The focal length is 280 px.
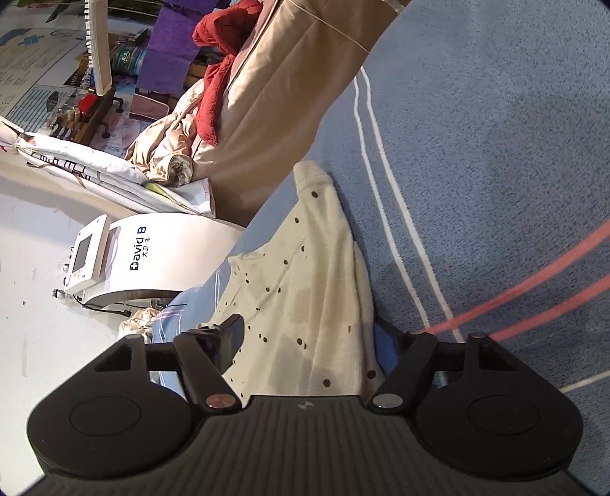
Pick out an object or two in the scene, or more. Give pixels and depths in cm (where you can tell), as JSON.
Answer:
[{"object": "white machine", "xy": [145, 259], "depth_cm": 91.7}, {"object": "red garment", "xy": [217, 68]}, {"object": "tan-covered bed", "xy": [274, 95], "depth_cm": 78.9}, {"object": "bedspread", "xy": [476, 152], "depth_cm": 10.9}, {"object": "shirt", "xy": [305, 274]}]

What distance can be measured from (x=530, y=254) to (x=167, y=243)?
1.079 meters

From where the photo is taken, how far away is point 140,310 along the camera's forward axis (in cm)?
88.9

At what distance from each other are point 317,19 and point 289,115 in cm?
33.6

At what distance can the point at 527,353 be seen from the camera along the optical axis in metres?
0.081

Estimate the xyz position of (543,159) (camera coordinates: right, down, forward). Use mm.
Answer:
(94, -35, 80)

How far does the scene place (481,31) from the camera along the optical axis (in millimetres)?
94

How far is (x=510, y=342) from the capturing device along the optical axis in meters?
0.088

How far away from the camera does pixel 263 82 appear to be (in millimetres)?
750

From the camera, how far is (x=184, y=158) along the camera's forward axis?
0.987 meters

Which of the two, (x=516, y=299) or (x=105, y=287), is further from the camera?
(x=105, y=287)

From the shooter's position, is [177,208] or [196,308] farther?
[177,208]

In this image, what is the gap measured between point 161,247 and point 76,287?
402 mm

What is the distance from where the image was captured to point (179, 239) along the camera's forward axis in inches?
39.71

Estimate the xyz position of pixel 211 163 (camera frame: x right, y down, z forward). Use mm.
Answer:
(-359, -316, 1009)

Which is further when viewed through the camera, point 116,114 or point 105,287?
point 116,114

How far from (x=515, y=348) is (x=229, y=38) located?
977 mm

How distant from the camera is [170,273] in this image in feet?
3.019
